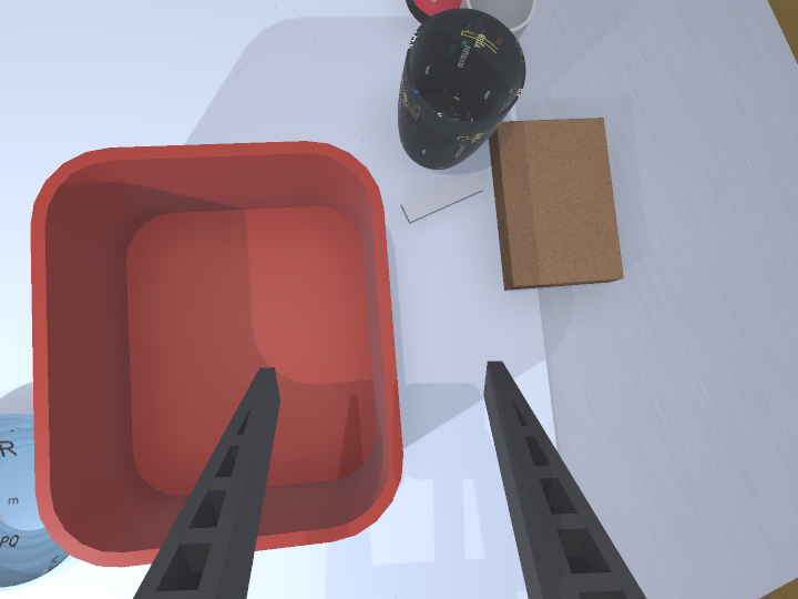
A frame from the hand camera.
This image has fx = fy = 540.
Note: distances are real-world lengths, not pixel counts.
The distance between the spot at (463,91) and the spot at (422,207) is 0.096m.
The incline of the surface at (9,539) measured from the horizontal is 35°.
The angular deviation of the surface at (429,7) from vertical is 0°.
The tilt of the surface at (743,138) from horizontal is 0°.
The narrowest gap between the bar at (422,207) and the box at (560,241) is 0.010m.
